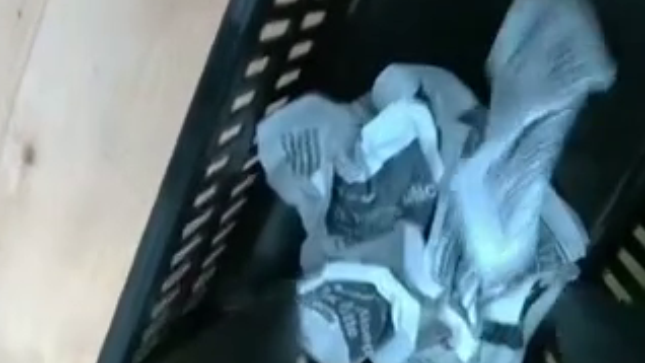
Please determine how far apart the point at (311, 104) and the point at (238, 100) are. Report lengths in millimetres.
Somewhere around 24 mm.
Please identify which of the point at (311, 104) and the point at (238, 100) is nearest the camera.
The closer one is the point at (238, 100).
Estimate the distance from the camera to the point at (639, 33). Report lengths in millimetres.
Somewhere near 138 mm.
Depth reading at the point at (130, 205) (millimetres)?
The point at (130, 205) sits about 171 mm away.
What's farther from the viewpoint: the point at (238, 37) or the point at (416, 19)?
The point at (416, 19) is more distant.
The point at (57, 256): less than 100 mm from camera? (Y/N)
N
